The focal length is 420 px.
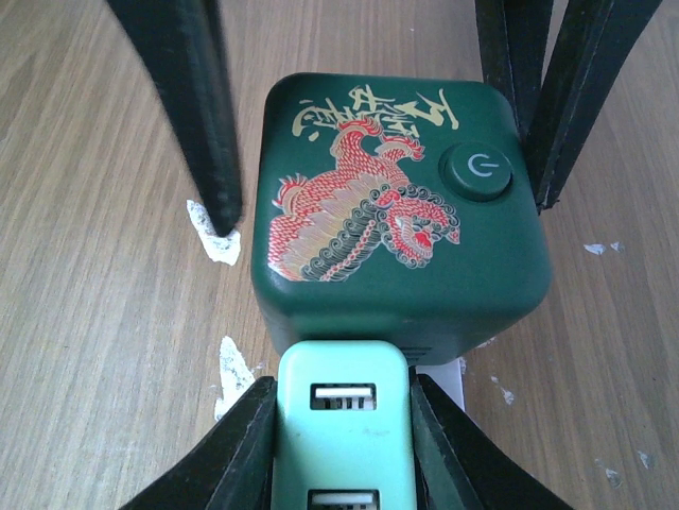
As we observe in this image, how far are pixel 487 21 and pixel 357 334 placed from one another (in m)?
0.085

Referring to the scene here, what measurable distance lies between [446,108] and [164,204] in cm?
13.4

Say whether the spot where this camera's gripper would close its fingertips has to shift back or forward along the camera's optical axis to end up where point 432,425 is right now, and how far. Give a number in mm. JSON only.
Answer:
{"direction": "back", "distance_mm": 22}

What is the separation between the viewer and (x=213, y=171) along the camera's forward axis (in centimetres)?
7.5

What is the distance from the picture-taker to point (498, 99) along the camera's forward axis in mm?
93

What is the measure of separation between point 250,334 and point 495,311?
0.347 feet

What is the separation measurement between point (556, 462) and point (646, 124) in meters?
0.181

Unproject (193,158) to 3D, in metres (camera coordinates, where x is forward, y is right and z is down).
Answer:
(0.074, -0.026, -0.018)

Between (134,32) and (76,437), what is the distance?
13.6 centimetres

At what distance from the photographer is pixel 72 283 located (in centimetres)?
16.2

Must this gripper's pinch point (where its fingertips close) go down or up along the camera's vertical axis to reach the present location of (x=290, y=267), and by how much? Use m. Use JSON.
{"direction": "up", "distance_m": 0.031}

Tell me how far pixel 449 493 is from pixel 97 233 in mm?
167

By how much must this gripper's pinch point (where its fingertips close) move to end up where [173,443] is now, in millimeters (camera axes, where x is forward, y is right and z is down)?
(45, -58, 31)

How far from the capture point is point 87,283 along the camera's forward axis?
6.41 inches

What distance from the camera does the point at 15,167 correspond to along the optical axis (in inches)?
7.23

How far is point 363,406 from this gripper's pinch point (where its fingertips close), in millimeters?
16

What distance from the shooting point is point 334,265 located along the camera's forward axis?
73 mm

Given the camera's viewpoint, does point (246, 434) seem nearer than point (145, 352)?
Yes

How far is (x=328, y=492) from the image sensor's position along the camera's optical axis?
0.075 m

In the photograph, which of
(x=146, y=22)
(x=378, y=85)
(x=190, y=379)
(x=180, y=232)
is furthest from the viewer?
(x=180, y=232)

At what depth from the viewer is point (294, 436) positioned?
0.252 feet

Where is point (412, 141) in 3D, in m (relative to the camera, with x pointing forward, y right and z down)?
(0.085, 0.015, -0.024)

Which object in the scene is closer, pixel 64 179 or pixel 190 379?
pixel 190 379

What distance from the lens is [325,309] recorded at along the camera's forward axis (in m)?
0.073

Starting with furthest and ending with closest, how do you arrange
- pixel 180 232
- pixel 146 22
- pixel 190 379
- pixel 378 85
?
pixel 180 232 > pixel 190 379 > pixel 378 85 > pixel 146 22

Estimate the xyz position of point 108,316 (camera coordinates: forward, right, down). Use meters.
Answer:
(0.158, -0.089, 0.023)

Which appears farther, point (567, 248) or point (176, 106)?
point (567, 248)
